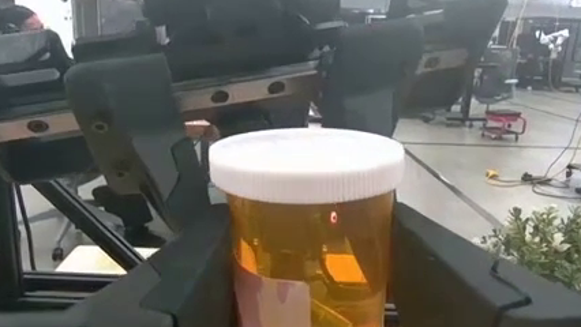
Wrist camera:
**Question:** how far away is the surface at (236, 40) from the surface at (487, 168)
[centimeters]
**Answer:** 444.6 cm

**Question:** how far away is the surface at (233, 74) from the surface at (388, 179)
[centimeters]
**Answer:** 7.6 cm

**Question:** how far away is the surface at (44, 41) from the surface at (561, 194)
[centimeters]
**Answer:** 419.6 cm

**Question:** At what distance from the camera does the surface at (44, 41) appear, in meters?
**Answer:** 0.131 m

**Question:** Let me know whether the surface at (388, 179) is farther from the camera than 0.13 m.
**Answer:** No

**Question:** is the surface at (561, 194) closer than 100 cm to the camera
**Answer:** No

